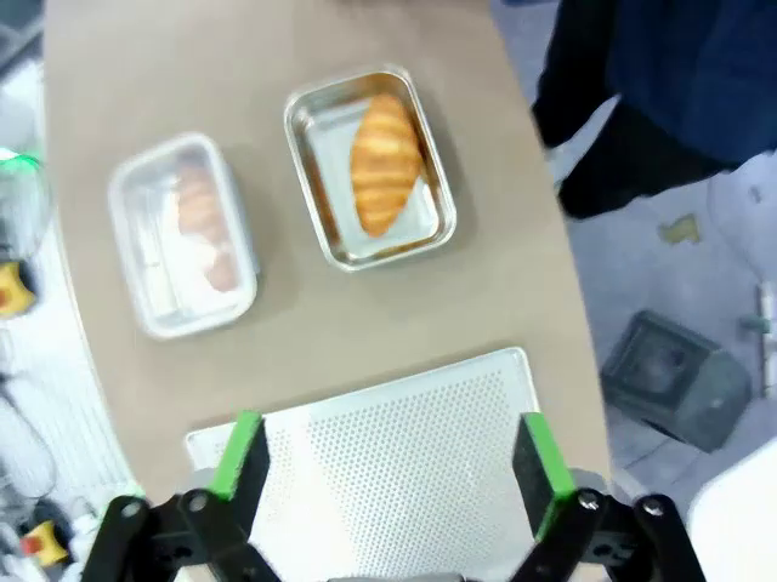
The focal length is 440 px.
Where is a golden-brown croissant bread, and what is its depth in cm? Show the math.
Location: (384, 150)
Edges: (351, 165), (420, 165)
Apparent size = 420 - 351 = 69 px
Actual size ≈ 6.7 cm
Distance = focal length * actual size / apparent size = 440 * 6.7 / 69 = 42.7 cm
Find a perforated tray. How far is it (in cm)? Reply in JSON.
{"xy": [392, 484], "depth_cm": 48.3}
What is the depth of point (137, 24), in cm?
43.0
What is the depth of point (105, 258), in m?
0.462
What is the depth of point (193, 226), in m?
0.409
